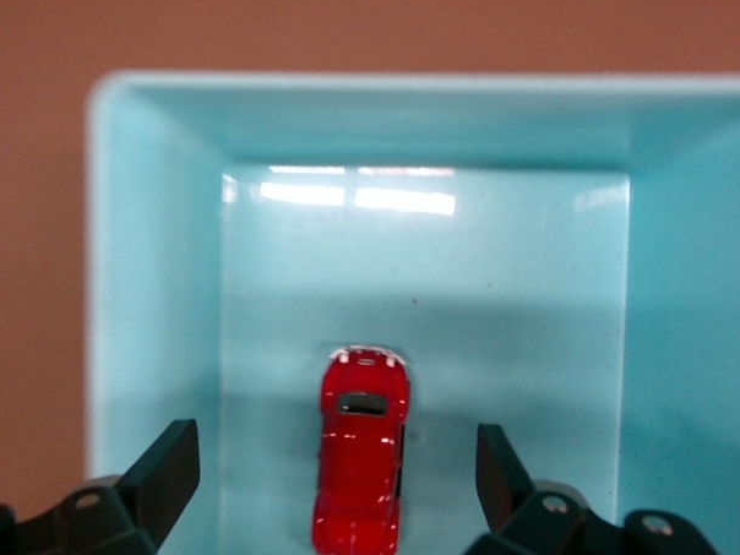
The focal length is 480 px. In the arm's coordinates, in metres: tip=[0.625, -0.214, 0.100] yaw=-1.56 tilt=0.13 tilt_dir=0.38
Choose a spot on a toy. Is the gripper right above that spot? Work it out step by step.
Toy: at (365, 388)
Spot straight below the gripper: (356, 384)
Gap right in the image ≈ 0.005 m
Gap up in the image ≈ -0.002 m
Image right, in the arm's axes = (cos(yaw), sin(yaw)) = (cos(-1.56), sin(-1.56)) = (0.011, -1.000)
Image up, in the arm's axes = (-sin(yaw), cos(yaw)) = (1.000, 0.011)
Move = gap right × image right + gap up × image up = 0.005 × (0.011, -1.000) + (-0.002) × (1.000, 0.011) = (-0.002, -0.005) m
New position = tip + move = (0.625, -0.214) + (-0.002, -0.005) = (0.623, -0.219) m
Distance to move = √((-0.002)² + (-0.005)²) = 0.005 m
Lined up (within 0.02 m)? 0.005 < 0.02, so yes
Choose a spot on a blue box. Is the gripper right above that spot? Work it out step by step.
Blue box: at (545, 237)
Spot straight below the gripper: (356, 384)
Gap right in the image ≈ 0.101 m
Gap up in the image ≈ 0.073 m
Image right, in the arm's axes = (cos(yaw), sin(yaw)) = (cos(-1.56), sin(-1.56)) = (0.011, -1.000)
Image up, in the arm's axes = (-sin(yaw), cos(yaw)) = (1.000, 0.011)
Move = gap right × image right + gap up × image up = 0.101 × (0.011, -1.000) + 0.073 × (1.000, 0.011) = (0.074, -0.100) m
New position = tip + move = (0.625, -0.214) + (0.074, -0.100) = (0.699, -0.314) m
Distance to move = √(0.074² + (-0.100)²) = 0.124 m
Lined up (within 0.02 m)? 0.124 ≥ 0.02, so no
